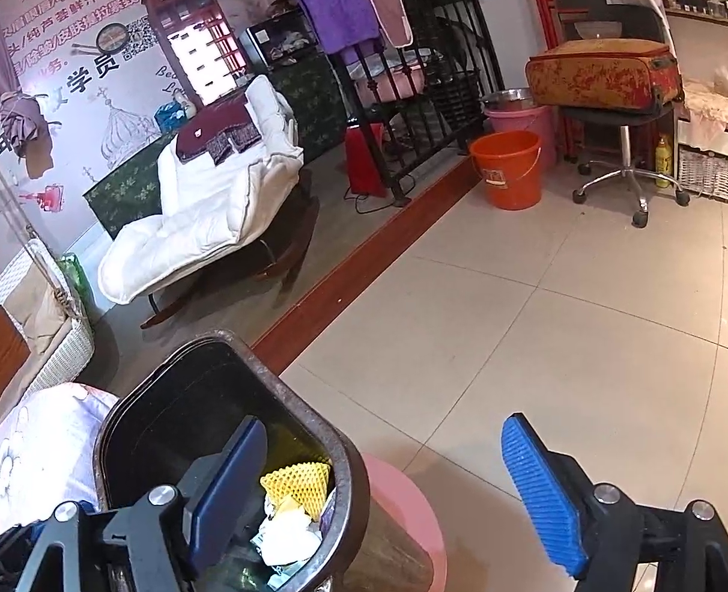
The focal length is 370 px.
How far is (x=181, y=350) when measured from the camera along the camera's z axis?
1.171 ft

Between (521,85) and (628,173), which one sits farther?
(521,85)

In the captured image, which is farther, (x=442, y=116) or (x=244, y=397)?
(x=442, y=116)

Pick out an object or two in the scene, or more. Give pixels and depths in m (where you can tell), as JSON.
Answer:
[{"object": "white lounge chair", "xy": [209, 208]}, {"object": "orange bucket", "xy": [507, 169], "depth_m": 1.259}, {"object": "yellow net", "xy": [297, 481]}, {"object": "pink stool", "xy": [408, 514]}, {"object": "suitcase", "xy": [606, 82], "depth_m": 0.818}]

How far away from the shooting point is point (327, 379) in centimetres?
108.2

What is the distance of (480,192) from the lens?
1582 mm

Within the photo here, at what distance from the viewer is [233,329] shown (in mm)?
1216

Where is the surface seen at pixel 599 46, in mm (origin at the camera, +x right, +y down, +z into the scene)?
(734, -831, 805)

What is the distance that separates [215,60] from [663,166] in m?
2.81

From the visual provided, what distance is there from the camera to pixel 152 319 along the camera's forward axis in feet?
4.17

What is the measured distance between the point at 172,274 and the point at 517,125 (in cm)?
150.3

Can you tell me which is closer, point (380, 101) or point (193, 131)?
point (380, 101)

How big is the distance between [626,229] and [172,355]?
1.36m

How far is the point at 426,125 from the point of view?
1.42 metres

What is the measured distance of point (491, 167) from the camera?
128.7 cm

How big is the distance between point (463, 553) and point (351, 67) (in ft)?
4.75

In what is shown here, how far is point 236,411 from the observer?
397 millimetres

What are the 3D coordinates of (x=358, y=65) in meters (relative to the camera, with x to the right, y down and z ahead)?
(-0.031, -0.829, 1.142)
